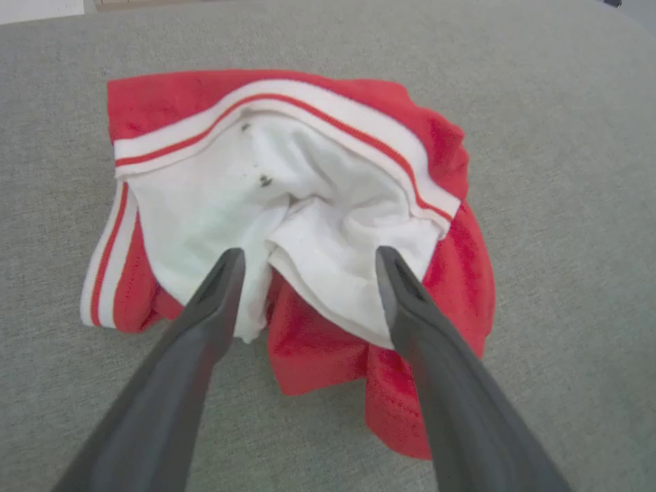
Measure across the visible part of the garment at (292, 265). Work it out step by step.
Actual size: about 11.3 cm
Edges: (278, 379), (316, 76)
Apparent size = sqrt((316 - 278)^2 + (379 - 76)^2) = 305 px
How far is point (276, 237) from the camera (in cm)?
11.3
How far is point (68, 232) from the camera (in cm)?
16.2
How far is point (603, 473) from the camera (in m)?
0.169
